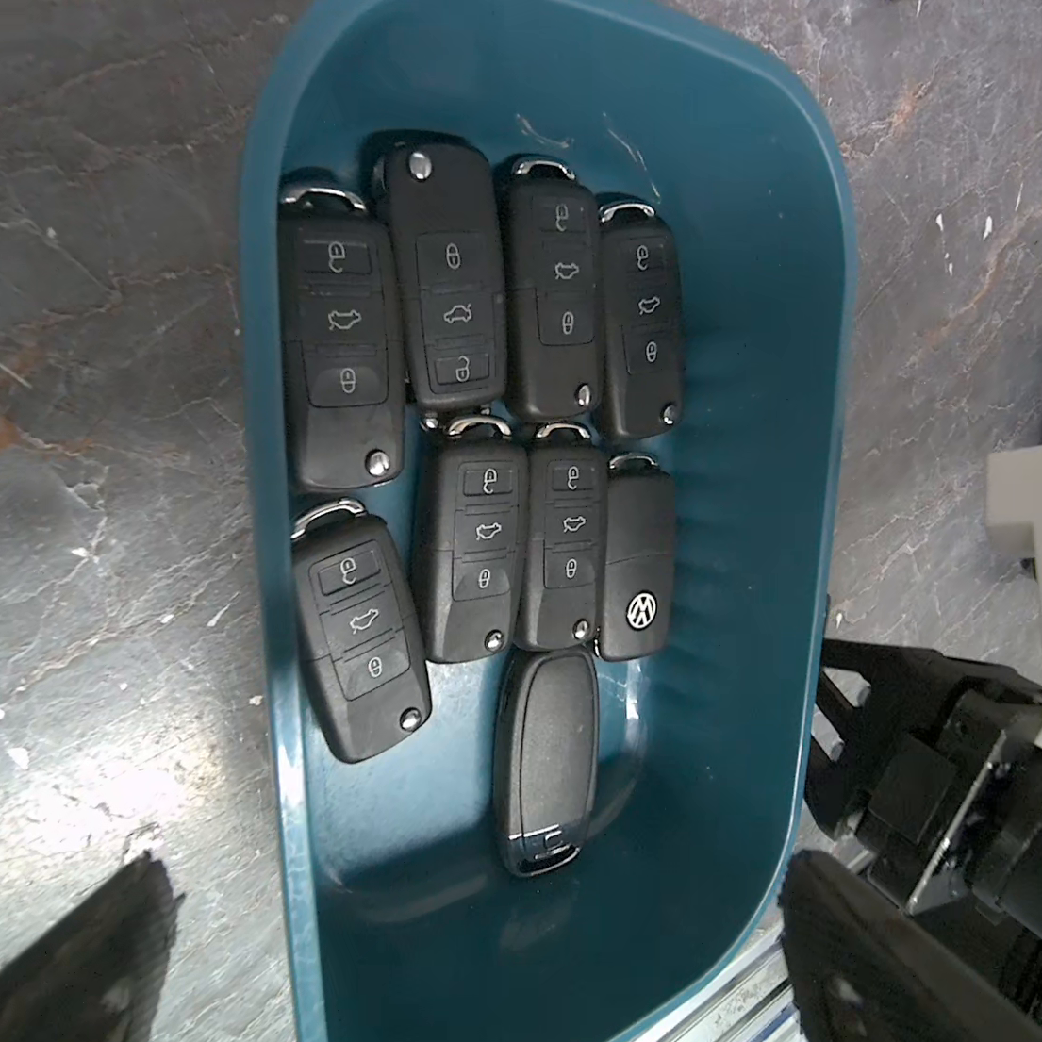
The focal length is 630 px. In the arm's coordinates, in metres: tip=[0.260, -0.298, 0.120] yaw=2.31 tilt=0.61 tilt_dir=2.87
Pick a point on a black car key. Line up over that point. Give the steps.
Black car key: pixel (356, 615)
Where the gripper would land: (311, 696)
Error right in the image ≈ 0.013 m
Error up in the image ≈ 0.020 m
Image right, in the arm's axes = (cos(yaw), sin(yaw)) = (cos(2.31), sin(2.31)) = (-0.674, 0.739)
Image up, in the arm's axes = (-sin(yaw), cos(yaw)) = (-0.739, -0.674)
Move = error right × image right + error up × image up = 0.013 × (-0.674, 0.739) + 0.020 × (-0.739, -0.674) = (-0.024, -0.004) m
Goal = tip + move = (0.260, -0.298) + (-0.024, -0.004) = (0.236, -0.302) m
Length of the move = √((-0.024)² + (-0.004)²) = 0.024 m
Lined up before moving (within 0.02 m)? 0.024 ≥ 0.02, so no
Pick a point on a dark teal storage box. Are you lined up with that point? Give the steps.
Dark teal storage box: pixel (475, 980)
Where the gripper would land: (311, 696)
Error right in the image ≈ 0.044 m
Error up in the image ≈ -0.093 m
Image right, in the arm's axes = (cos(yaw), sin(yaw)) = (cos(2.31), sin(2.31)) = (-0.674, 0.739)
Image up, in the arm's axes = (-sin(yaw), cos(yaw)) = (-0.739, -0.674)
Move = error right × image right + error up × image up = 0.044 × (-0.674, 0.739) + (-0.093) × (-0.739, -0.674) = (0.039, 0.095) m
Goal = tip + move = (0.260, -0.298) + (0.039, 0.095) = (0.299, -0.203) m
Length of the move = √(0.039² + 0.095²) = 0.103 m
Lined up (within 0.02 m)? 0.103 ≥ 0.02, so no
